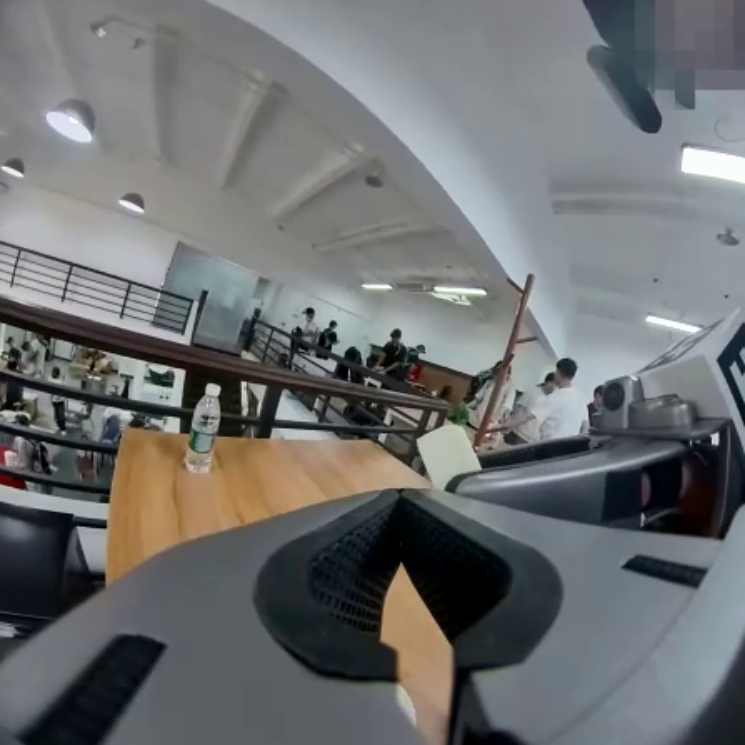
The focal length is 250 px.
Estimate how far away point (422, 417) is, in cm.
194.4
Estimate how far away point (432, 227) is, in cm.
355.7
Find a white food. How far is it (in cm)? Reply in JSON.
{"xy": [447, 455], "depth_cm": 12.0}
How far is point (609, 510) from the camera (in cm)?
7.2
